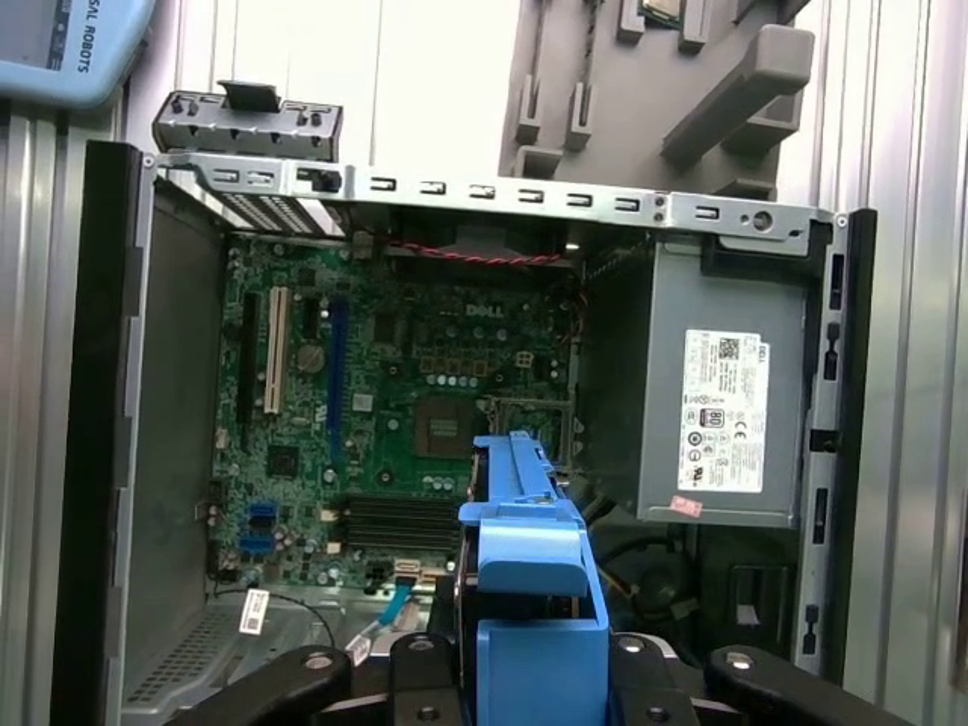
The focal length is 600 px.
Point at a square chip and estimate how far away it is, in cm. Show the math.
Pixel: (442, 419)
Opposite edges: (441, 458), (445, 396)
Apparent span = sqrt((445 - 441)^2 + (458 - 396)^2) = 62 px
Physical span: about 4.3 cm
Depth = focal length * physical span / apparent span = 600 * 4.3 / 62 = 41.6 cm
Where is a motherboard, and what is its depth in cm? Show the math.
Pixel: (368, 362)
Opposite edges: (217, 407), (572, 430)
Apparent span = sqrt((572 - 217)^2 + (430 - 407)^2) = 356 px
Physical span: about 24.3 cm
Depth = focal length * physical span / apparent span = 600 * 24.3 / 356 = 41.0 cm
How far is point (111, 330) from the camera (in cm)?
25.6
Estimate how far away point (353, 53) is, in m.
0.43
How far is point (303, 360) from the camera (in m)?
0.41
